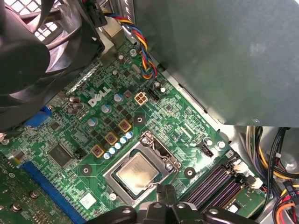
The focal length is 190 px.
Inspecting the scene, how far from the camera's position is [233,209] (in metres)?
0.170

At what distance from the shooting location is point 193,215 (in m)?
0.099

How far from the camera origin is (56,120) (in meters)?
0.190

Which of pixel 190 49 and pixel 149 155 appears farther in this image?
pixel 149 155

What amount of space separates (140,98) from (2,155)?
0.138 m

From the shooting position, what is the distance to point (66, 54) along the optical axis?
5.24 inches

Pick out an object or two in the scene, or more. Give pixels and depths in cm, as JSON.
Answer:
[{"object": "green motherboard", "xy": [70, 154], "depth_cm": 18.7}, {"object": "cpu", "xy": [136, 174], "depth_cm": 18.4}]

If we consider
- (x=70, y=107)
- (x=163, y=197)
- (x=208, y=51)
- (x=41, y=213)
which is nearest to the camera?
(x=208, y=51)

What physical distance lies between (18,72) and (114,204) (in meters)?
0.151

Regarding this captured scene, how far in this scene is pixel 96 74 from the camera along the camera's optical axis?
19.3 cm

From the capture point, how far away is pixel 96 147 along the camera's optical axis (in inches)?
7.21

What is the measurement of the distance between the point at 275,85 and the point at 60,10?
0.132 meters

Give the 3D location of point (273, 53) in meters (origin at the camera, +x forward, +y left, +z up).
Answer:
(0.073, -0.049, 0.025)

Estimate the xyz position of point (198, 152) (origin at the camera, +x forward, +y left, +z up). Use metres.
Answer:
(0.192, -0.050, -0.039)

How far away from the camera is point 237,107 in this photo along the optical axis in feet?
0.445

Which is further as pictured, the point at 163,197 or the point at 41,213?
the point at 41,213

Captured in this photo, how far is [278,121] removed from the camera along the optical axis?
105 mm

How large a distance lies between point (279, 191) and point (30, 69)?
233 mm
